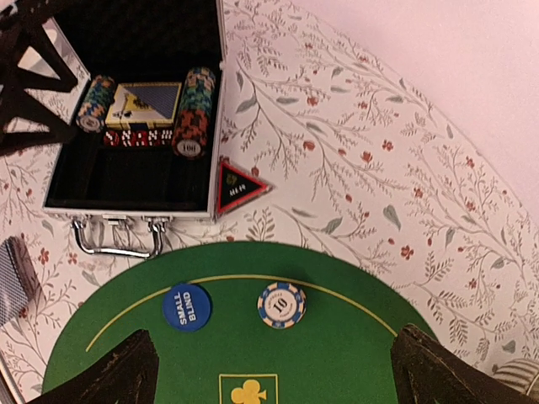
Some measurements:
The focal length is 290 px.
forward TCP travel left to the black red-edged triangle at (240,187) (metres) ... 0.218
lateral correction for the black red-edged triangle at (240,187) ... left
the blue small-blind disc offset left or right of the jaws (metres; positive means right) ... -0.082
the blue small-blind disc axial distance ahead of gripper (metres) ... 0.129
